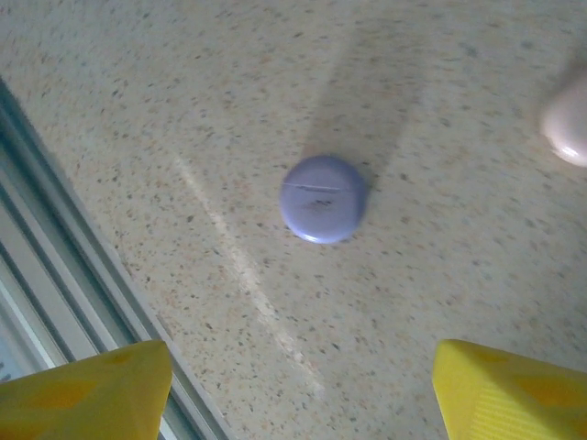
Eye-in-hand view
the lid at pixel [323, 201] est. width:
4.7 cm.
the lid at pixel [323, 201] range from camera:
19.6 cm.
